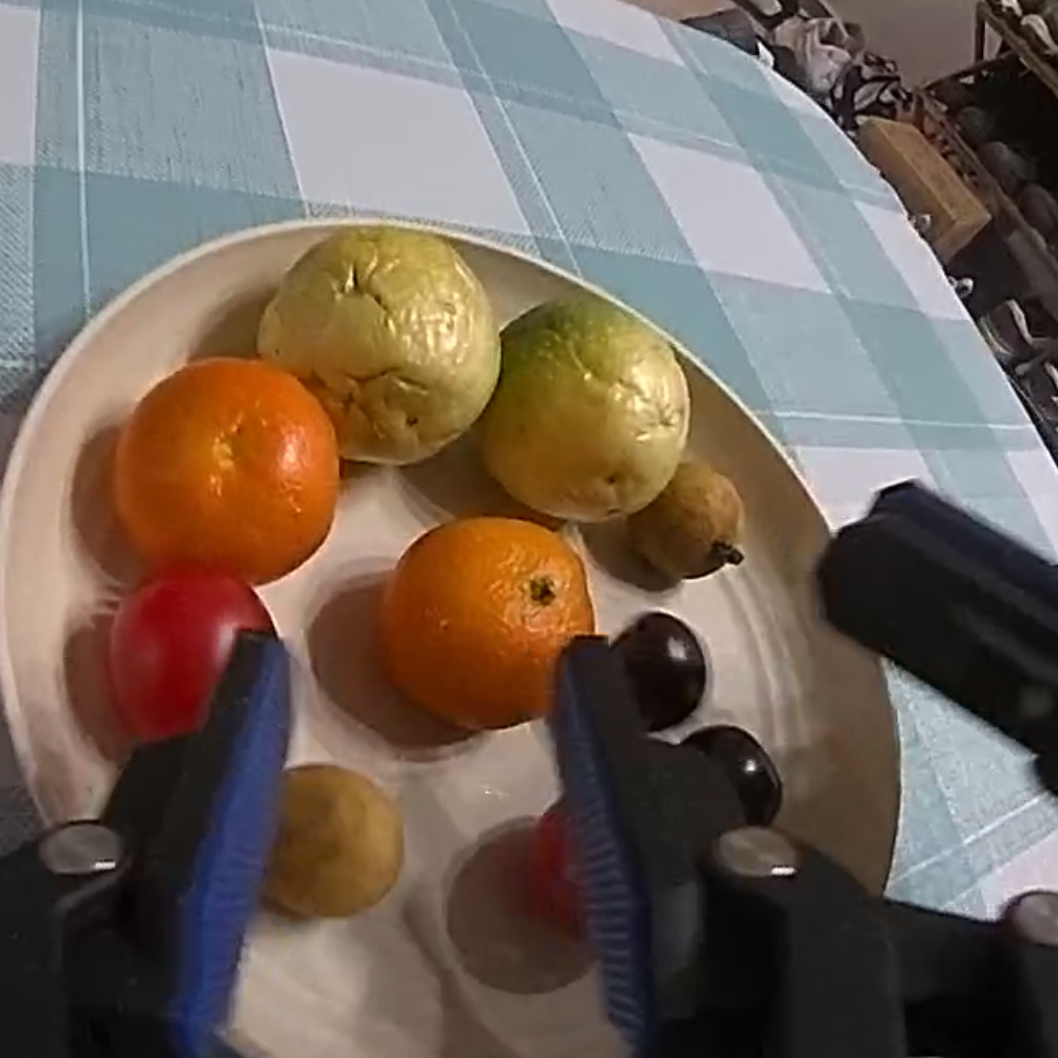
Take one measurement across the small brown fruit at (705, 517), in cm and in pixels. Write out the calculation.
Real size ≈ 3.1 cm
Endpoints: (659, 570), (734, 485)
Apparent size = √((734 - 659)² + (570 - 485)²) = 113 px
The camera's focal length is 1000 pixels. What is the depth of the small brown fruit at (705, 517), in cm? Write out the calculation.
Distance from the camera = focal length · real size / apparent size = 1000 · 3.1 / 113 = 27.4 cm
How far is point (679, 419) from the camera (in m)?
0.24
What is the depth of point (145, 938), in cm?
7.8
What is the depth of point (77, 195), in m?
0.27
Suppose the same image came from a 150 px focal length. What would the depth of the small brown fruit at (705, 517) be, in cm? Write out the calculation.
Distance from the camera = focal length · real size / apparent size = 150 · 3.1 / 113 = 4.1 cm
